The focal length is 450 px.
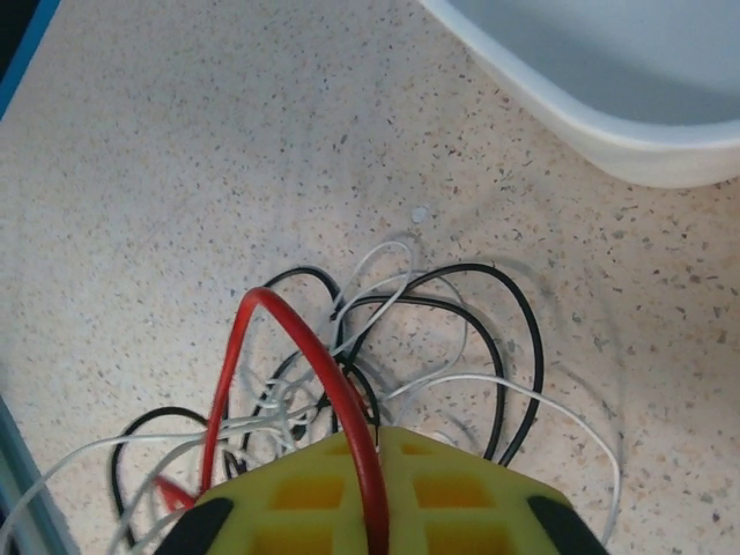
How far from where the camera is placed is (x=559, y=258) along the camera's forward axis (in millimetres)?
178

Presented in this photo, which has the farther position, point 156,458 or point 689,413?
point 156,458

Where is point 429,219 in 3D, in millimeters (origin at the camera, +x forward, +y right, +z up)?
(207, 26, 29)

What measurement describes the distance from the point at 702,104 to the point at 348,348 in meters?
0.170

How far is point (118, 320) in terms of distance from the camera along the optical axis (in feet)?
0.982

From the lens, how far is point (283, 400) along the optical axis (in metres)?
0.220

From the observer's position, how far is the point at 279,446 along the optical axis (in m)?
0.219

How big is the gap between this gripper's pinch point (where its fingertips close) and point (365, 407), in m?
0.113

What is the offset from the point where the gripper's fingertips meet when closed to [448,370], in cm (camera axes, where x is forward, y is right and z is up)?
(9.8, 3.1, -0.3)

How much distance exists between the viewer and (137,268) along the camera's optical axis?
11.81 inches

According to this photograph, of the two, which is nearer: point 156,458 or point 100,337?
point 156,458

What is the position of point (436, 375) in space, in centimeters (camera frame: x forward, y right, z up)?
(19.3, 2.8, -4.0)

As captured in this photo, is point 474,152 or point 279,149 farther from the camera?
point 279,149

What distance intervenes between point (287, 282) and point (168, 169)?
5.38 inches

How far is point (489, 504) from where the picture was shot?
6.2 centimetres

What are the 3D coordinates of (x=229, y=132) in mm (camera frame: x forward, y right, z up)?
(282, -89, 94)

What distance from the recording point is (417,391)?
0.635 feet

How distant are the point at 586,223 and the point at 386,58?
13.5cm

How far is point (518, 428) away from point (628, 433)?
0.122ft

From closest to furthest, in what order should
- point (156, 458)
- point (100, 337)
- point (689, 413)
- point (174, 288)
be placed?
point (689, 413), point (156, 458), point (174, 288), point (100, 337)

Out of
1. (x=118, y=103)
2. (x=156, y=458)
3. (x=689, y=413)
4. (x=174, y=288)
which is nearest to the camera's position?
(x=689, y=413)

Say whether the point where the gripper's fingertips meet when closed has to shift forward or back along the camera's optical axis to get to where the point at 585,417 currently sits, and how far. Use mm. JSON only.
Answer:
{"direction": "forward", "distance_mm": 71}

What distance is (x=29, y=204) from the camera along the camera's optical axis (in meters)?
0.385

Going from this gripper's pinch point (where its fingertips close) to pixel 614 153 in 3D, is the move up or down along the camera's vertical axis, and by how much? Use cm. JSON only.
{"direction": "up", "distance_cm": 7.3}

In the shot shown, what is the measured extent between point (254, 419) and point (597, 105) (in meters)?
0.205

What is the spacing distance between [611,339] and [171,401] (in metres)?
0.232

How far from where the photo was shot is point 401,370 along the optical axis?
7.88 inches
